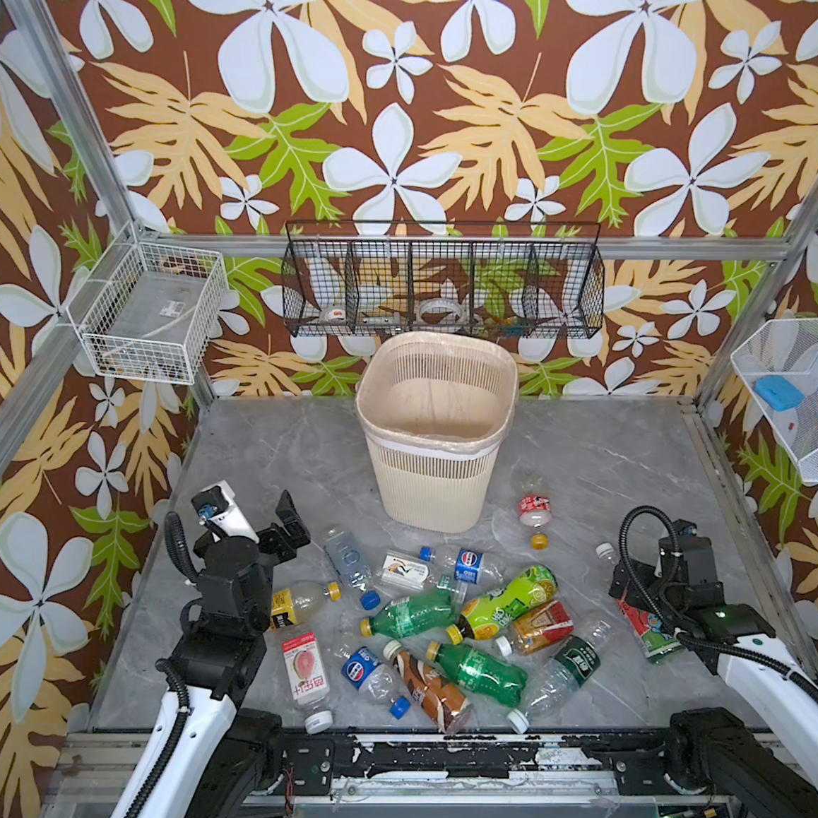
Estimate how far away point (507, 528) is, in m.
1.011
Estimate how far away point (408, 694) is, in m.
0.801
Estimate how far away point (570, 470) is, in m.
1.099
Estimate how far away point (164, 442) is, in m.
1.089
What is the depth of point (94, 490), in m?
0.849
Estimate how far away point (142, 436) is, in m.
0.994
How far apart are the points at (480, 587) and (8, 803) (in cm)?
71.4
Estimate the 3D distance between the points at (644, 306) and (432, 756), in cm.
91.9
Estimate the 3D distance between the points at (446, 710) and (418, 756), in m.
0.089
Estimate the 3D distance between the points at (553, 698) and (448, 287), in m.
0.740
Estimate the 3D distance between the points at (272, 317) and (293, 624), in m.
0.620
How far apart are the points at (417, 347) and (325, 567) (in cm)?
43.5
